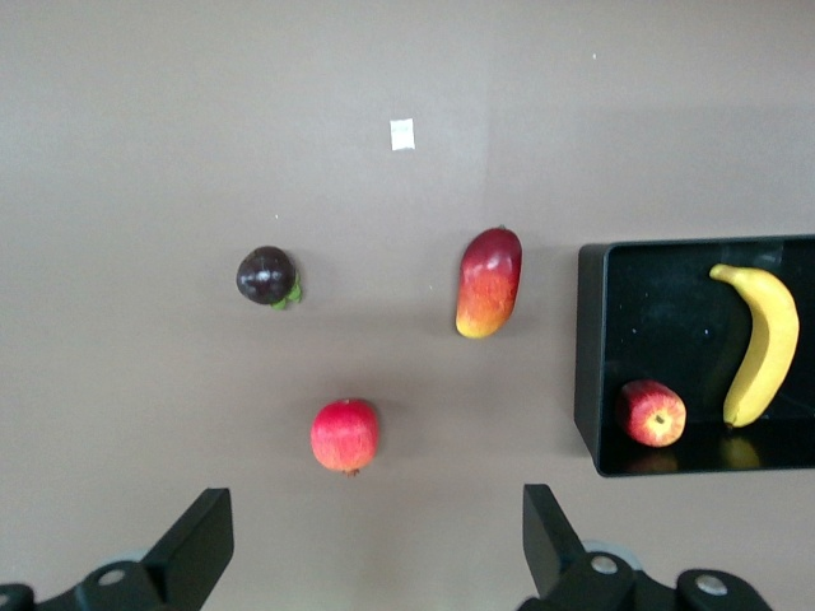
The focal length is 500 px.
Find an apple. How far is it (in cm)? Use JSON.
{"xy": [650, 410], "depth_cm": 53.5}
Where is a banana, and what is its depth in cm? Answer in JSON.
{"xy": [773, 337], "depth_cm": 54.3}
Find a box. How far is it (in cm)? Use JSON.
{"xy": [655, 318], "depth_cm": 57.2}
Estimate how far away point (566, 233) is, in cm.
55.1
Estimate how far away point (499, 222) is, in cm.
54.7
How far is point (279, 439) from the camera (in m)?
0.599
